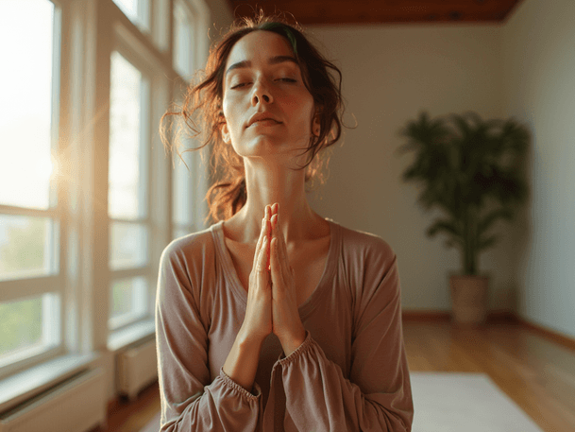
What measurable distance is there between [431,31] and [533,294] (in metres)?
3.43

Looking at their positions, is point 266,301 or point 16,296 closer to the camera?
point 266,301

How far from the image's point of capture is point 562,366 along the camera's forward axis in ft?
11.9

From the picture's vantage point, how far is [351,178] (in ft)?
20.4

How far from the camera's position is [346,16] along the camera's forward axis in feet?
19.7

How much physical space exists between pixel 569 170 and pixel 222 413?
4697 mm

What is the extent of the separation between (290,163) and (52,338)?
6.27 ft

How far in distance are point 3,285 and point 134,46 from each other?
5.95ft

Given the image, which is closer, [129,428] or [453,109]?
[129,428]

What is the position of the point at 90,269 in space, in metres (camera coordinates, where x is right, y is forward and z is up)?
(-0.99, 2.36, -0.27)

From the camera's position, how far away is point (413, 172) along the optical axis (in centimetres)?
570

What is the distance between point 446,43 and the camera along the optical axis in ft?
20.3

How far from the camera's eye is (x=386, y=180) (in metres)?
6.16

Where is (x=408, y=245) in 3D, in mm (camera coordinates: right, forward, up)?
(1525, 6096, -371)

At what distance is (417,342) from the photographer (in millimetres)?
4513

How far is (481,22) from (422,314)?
374cm

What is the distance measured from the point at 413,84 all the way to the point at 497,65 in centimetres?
107

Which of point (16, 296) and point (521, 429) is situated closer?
point (16, 296)

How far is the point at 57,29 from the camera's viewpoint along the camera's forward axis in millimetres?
2328

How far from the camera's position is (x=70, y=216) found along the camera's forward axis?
236 cm

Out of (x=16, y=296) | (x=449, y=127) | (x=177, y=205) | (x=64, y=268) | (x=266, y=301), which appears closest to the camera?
(x=266, y=301)

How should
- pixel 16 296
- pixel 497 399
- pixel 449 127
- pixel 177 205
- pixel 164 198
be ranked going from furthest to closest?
pixel 449 127 → pixel 177 205 → pixel 164 198 → pixel 497 399 → pixel 16 296

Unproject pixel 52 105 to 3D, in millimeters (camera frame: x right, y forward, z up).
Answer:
(-1153, 2299, 542)
